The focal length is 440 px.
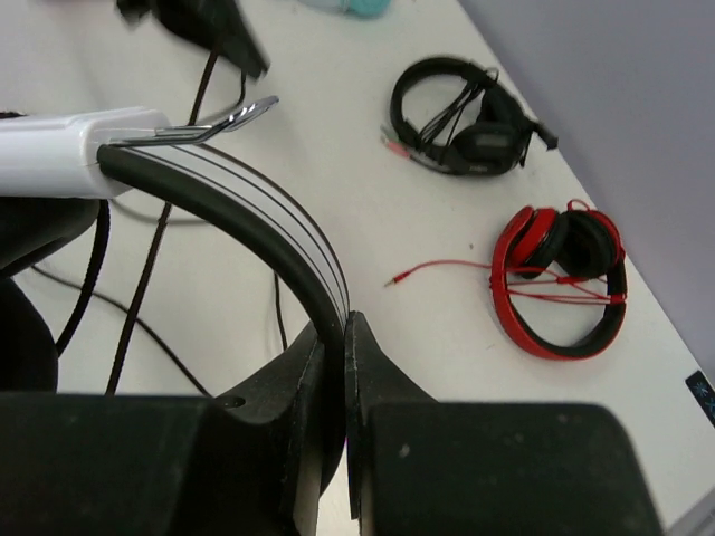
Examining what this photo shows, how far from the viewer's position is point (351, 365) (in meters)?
0.096

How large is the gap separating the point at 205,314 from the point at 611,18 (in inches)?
23.08

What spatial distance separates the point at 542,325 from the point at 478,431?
0.554m

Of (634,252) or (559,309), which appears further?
(634,252)

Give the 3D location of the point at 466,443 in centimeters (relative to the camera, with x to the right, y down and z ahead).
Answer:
(0.8, 1.3, 3.2)

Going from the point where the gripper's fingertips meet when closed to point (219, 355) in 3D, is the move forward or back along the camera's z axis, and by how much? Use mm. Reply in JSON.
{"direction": "forward", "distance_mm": 298}

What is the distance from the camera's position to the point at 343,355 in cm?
10.6

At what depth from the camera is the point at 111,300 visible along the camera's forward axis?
439mm

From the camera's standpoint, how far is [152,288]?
1.491 ft

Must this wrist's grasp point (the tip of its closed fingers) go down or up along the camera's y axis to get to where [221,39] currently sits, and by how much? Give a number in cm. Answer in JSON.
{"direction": "up", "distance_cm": 18.6}

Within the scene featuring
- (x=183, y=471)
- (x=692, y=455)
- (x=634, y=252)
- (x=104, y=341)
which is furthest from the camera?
(x=634, y=252)

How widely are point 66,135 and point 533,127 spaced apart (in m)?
0.572

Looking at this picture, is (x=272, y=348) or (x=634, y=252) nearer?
(x=272, y=348)

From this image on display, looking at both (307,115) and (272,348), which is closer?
(272,348)

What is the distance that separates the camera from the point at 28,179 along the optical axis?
91 millimetres

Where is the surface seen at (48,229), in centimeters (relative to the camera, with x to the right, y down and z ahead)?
(-8.4, -1.2, 11.8)

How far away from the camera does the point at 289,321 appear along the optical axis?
0.475 meters

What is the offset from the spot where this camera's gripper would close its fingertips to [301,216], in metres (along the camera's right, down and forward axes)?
(-0.009, -0.032, -0.033)

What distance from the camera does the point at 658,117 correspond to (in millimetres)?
515

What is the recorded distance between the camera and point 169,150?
96mm

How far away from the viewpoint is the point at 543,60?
0.623 metres

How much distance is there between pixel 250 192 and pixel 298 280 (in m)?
0.024

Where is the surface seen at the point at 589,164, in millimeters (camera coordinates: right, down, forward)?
(331, -157, 620)

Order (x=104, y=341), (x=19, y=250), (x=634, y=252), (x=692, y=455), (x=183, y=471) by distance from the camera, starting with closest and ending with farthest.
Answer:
(x=183, y=471)
(x=19, y=250)
(x=104, y=341)
(x=692, y=455)
(x=634, y=252)

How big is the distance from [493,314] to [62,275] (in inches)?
18.75

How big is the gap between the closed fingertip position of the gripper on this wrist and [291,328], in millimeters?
333

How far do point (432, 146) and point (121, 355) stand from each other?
424 millimetres
